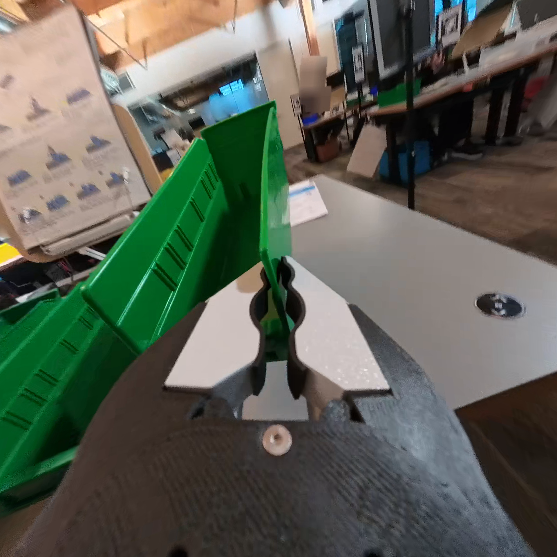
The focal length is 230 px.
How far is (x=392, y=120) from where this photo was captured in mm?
2112

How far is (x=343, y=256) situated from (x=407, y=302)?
0.132 m

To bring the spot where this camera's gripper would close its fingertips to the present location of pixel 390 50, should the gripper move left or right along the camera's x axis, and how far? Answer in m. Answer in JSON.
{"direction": "right", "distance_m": 0.429}

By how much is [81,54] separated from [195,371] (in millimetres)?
728

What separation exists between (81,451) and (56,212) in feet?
2.022

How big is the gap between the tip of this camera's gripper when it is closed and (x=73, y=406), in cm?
29.4

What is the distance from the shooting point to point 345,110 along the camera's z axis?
142.91 inches

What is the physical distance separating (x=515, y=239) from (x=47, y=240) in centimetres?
194.0

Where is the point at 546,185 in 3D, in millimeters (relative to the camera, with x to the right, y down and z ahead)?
(1783, -617, 1552)

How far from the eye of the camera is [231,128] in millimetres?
296

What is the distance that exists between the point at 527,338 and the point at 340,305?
0.203 meters

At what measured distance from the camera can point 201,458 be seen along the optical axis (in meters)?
0.047

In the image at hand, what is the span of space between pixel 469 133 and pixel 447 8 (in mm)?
1258

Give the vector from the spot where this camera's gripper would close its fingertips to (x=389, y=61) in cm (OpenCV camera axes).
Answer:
(43.3, -83.2, 75.7)

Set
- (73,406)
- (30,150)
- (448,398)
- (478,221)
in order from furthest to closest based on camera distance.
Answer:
(478,221), (30,150), (73,406), (448,398)

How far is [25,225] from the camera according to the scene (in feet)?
1.573

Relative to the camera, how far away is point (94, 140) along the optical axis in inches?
18.34

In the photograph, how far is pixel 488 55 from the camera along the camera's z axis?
2.049 meters

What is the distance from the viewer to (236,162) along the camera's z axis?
31.8 cm

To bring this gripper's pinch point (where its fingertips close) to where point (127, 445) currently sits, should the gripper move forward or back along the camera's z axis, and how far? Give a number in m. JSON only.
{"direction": "back", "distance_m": 0.100}

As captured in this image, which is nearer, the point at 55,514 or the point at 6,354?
the point at 55,514

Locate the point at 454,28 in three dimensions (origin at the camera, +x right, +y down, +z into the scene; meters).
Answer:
(1.808, -2.570, 2.401)

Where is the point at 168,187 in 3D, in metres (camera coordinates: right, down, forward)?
(-0.096, -0.080, 0.204)

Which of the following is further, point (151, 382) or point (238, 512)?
point (151, 382)

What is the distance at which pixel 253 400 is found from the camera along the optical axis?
0.731ft

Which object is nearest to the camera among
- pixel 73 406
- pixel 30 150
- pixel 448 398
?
pixel 448 398

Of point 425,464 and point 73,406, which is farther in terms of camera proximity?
point 73,406
